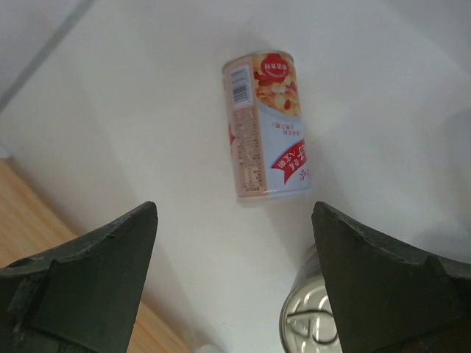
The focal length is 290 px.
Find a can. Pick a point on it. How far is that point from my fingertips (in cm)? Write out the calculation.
Where the fingertips would meet: at (234, 209), depth ≈ 14.9 cm
Can: at (260, 84), depth ≈ 22.8 cm
Ahead = object depth - fingertip depth = 22.8 - 14.9 = 7.9 cm
Right of the fingertips ≈ 2.0 cm
Down from the fingertips ≈ -8.9 cm
Total distance = √(ahead² + right² + down²) = √(7.9² + 2.0² + (-8.9)²) = 12.1 cm
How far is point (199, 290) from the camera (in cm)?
32.1
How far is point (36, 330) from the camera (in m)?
0.062
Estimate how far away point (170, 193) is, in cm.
33.3
